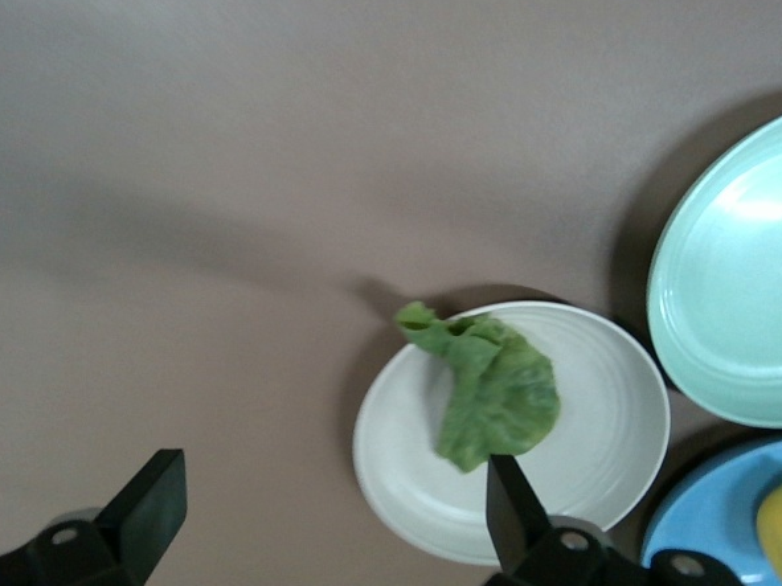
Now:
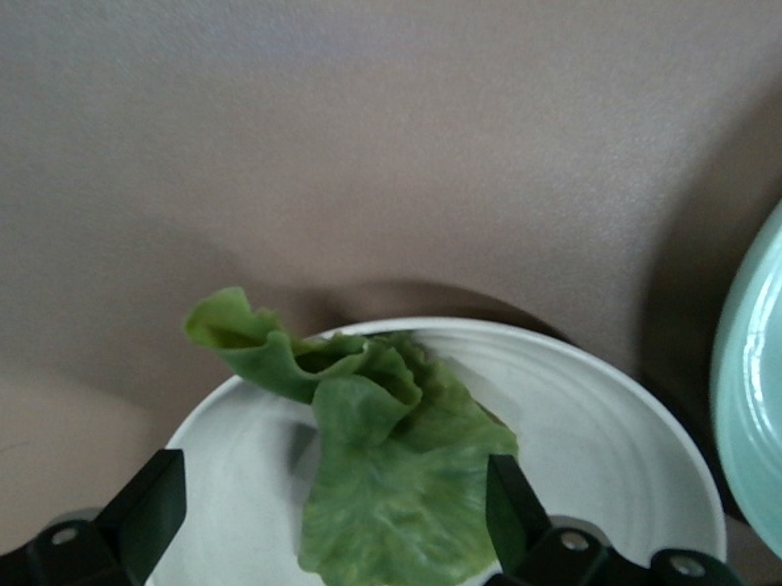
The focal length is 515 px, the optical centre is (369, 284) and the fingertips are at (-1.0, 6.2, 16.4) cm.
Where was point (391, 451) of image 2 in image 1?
[486, 377]
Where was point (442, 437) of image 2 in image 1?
[513, 365]
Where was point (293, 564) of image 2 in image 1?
[430, 455]
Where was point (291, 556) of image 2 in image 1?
[429, 450]
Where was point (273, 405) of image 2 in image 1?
[419, 360]
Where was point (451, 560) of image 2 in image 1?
[523, 437]
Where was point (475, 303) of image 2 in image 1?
[520, 291]
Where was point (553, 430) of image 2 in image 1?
[570, 355]
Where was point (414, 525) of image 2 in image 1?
[500, 420]
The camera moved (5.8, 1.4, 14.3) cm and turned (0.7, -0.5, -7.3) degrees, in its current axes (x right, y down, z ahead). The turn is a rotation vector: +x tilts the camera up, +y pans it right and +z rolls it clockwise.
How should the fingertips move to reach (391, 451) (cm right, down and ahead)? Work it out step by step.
In image 1: (486, 377)
Lens distortion: small
Corrected for the turn = (486, 377) rotated by (-0.7, 0.5, 7.3) degrees = (478, 398)
Disparity in x = 478 - 391 = 87 px
Pixels from centre = 478 - 369 = 109 px
Depth = (focal length * move right - pixels from centre * move ahead) / disparity = (515 * 5.8 - 109 * 14.3) / 87 = (2987 - 1558.7) / 87 = 1428.3 / 87 = 16.4 cm
Right of the camera = (x - centre x) * depth / focal length = (391 - 369) * 16.4 / 515 = 0.7 cm
Down from the camera = (y - centre y) * depth / focal length = (451 - 284) * 16.4 / 515 = 5.3 cm
Offset = (right, down, depth) - fingertips = (0.7, 5.3, 16.4) - (-1.0, 6.2, 16.4) = (1.7, -0.9, 0.0) cm
Would closing now pinch that exact spot? yes
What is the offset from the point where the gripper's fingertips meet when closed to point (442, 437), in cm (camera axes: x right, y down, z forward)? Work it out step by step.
In image 1: (513, 365)
Lens distortion: small
Corrected for the turn = (513, 365) rotated by (-0.7, 0.5, 7.3) degrees = (506, 390)
Disparity in x = 506 - 442 = 64 px
Pixels from centre = 506 - 369 = 137 px
Depth = (focal length * move right - pixels from centre * move ahead) / disparity = (515 * 5.8 - 137 * 14.3) / 64 = (2987 - 1959.1) / 64 = 1027.9 / 64 = 16.1 cm
Right of the camera = (x - centre x) * depth / focal length = (442 - 369) * 16.1 / 515 = 2.3 cm
Down from the camera = (y - centre y) * depth / focal length = (437 - 284) * 16.1 / 515 = 4.8 cm
Offset = (right, down, depth) - fingertips = (2.3, 4.8, 16.1) - (-1.0, 6.2, 16.4) = (3.3, -1.4, -0.3) cm
Would closing now pinch that exact spot? maybe
